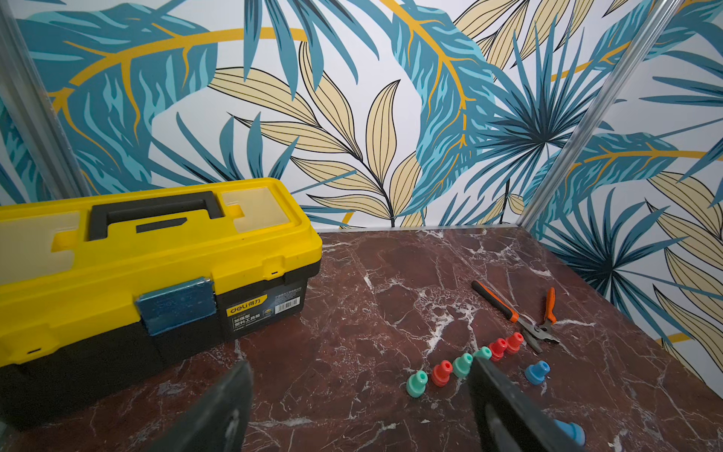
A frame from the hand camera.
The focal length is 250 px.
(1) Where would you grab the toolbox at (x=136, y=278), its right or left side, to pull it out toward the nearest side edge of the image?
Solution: Left.
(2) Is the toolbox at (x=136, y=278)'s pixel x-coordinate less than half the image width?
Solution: Yes.
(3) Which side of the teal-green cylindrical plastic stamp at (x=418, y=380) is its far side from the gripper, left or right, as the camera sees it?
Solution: Right.
